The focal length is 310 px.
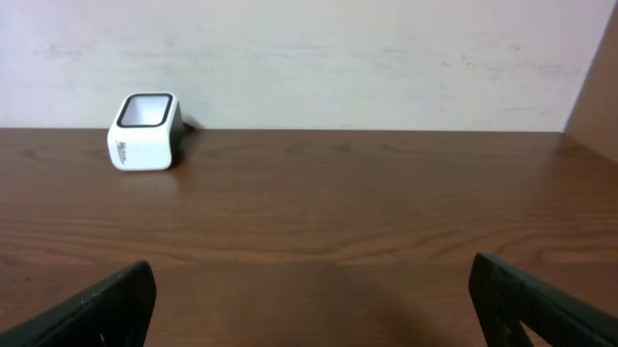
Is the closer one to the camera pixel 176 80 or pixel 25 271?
pixel 25 271

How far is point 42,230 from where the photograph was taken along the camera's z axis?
1.167ft

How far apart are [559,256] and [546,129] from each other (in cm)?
38.0

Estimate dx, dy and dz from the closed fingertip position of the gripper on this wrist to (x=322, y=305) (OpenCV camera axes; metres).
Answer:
(0.014, 0.081, 0.177)

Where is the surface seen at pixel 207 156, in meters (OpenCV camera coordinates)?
(-0.160, -0.025, 0.504)

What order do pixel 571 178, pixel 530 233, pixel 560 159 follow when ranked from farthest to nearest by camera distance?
pixel 560 159 > pixel 571 178 > pixel 530 233

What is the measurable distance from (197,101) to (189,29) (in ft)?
0.401

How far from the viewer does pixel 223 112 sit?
0.582 metres

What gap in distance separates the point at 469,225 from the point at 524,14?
377 mm

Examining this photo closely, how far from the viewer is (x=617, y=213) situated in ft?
1.242

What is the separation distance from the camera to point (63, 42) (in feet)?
1.706

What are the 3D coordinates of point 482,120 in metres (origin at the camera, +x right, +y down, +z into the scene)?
(0.331, -0.097, 0.586)

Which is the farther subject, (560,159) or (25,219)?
(560,159)

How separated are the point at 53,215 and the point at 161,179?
13.0cm

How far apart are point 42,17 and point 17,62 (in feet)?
0.328

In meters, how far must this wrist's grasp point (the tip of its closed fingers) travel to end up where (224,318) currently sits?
0.201

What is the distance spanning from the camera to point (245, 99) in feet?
1.870

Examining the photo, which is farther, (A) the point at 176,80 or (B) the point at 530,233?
(A) the point at 176,80

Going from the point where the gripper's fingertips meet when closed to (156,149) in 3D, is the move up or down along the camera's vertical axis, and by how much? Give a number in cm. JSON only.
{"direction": "up", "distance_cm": 6.7}

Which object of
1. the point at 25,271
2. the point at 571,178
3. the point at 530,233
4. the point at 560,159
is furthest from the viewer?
the point at 560,159

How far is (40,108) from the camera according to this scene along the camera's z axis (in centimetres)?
57.9

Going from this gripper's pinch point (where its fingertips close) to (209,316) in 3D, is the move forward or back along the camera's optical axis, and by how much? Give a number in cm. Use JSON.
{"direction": "forward", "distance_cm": 16.9}

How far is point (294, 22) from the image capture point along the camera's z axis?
1.653 feet

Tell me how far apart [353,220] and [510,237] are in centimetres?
17.2

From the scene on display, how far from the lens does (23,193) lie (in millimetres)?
417

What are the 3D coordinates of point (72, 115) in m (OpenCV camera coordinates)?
(-0.440, -0.108, 0.585)

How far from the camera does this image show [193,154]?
0.511 metres
